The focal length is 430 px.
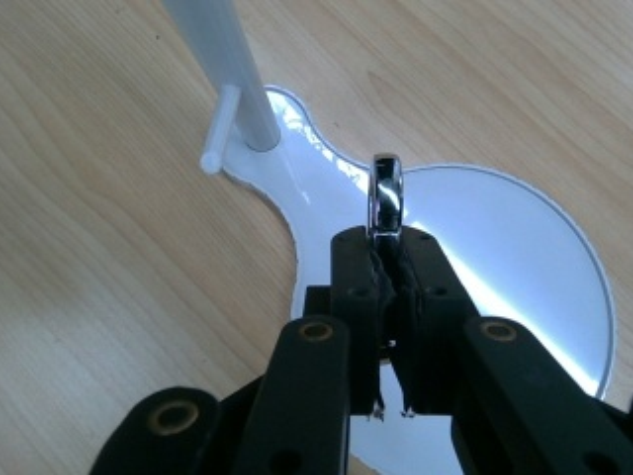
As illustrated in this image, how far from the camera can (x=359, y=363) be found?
78mm

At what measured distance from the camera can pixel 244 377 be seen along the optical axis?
23.8 cm

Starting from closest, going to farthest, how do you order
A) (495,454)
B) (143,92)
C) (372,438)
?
(495,454), (372,438), (143,92)

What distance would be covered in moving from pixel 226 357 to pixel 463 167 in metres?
0.17

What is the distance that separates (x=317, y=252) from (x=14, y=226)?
17.9 cm

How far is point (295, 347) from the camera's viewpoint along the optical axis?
6.8 cm

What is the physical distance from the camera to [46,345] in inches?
9.82

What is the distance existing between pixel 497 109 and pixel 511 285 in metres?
0.10

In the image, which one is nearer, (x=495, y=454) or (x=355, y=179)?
(x=495, y=454)

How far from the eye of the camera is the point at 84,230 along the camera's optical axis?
257 millimetres

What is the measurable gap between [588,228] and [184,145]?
0.782 ft

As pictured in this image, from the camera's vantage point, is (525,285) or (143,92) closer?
(525,285)

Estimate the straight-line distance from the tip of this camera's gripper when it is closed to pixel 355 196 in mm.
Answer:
127

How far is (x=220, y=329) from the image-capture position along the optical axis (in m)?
0.24

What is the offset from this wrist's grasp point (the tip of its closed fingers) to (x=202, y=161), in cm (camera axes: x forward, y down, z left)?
(2.7, -3.1, 5.2)

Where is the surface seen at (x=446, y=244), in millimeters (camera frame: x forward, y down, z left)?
(228, 4, -70)

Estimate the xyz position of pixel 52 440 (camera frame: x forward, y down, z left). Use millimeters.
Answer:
(242, 110, 143)

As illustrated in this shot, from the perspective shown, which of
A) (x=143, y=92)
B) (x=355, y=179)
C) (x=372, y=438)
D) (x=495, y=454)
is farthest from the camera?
(x=143, y=92)

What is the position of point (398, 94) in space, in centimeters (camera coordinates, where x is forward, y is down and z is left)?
(25.4, -8.6, -4.9)

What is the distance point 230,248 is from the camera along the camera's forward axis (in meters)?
0.25

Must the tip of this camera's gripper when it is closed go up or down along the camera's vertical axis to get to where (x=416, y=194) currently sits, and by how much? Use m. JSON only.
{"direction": "up", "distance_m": 0.030}

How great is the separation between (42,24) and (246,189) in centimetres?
17.0

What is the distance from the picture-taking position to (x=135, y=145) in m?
0.26

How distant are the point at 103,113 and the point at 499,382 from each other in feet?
0.90

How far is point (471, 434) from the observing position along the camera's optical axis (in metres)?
0.07

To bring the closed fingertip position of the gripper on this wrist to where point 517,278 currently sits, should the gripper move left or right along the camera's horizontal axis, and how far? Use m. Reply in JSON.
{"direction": "right", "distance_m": 0.091}
